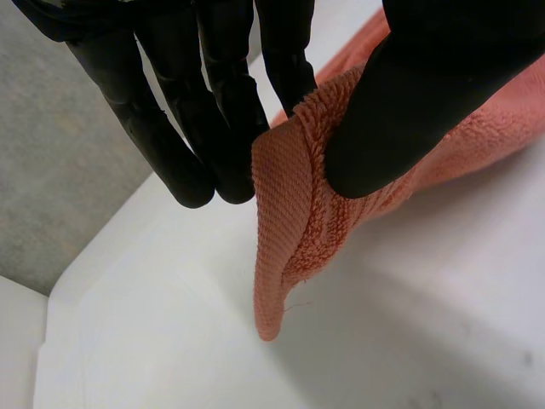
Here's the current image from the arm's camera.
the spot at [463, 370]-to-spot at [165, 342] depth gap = 14.4 centimeters
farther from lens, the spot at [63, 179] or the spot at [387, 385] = the spot at [63, 179]
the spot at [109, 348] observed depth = 33.1 centimeters
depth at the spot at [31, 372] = 39.7 centimeters
